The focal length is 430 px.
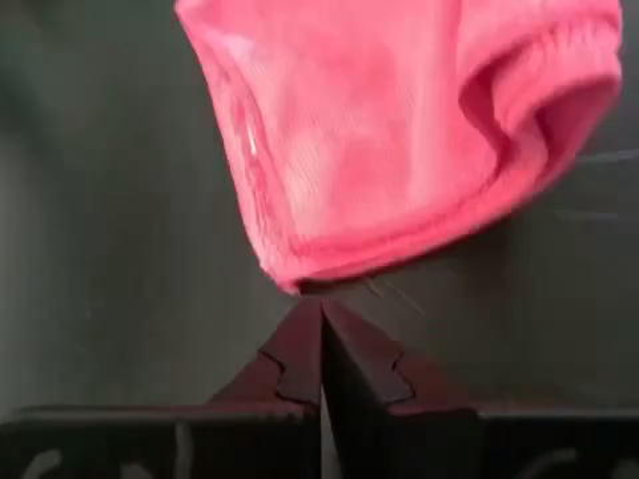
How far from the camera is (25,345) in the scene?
0.160 metres

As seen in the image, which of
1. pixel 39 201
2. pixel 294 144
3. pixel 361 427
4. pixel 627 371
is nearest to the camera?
pixel 361 427

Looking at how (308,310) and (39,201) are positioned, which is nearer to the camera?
(308,310)

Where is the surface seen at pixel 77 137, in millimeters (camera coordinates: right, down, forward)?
(-118, -50, 200)

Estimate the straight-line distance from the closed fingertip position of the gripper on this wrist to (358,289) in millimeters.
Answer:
39

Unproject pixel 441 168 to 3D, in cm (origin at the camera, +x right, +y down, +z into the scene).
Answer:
(3.9, -2.3, 14.4)

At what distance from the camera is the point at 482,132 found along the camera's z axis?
0.133 m

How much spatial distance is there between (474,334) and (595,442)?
100 mm

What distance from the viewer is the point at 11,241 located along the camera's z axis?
0.182m

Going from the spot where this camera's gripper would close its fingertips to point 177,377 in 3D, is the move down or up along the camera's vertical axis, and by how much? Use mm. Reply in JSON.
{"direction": "down", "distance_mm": 27}

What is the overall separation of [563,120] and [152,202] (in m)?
0.147

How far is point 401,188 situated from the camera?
14.6 centimetres

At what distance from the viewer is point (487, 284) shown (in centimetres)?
14.0

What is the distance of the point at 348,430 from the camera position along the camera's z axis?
7.8 centimetres

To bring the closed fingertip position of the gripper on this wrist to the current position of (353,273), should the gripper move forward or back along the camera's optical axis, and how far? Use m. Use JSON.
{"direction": "forward", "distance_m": 0.036}

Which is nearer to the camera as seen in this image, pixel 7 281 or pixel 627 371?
pixel 627 371

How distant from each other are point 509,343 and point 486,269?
2.4cm

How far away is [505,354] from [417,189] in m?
0.057

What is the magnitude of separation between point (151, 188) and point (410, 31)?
120 mm

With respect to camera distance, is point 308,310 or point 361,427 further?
point 308,310

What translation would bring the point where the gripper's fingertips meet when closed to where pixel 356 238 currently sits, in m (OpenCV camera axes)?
(0.012, -0.020, 0.033)

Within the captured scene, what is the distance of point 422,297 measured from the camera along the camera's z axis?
0.142m

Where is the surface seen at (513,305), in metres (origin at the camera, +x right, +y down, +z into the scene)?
(0.058, 0.020, 0.136)

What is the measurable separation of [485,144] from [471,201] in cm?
1.9

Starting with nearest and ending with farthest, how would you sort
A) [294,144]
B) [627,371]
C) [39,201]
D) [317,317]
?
[317,317] < [627,371] < [294,144] < [39,201]

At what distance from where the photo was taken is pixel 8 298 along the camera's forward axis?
170 mm

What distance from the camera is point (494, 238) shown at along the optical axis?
14.5 centimetres
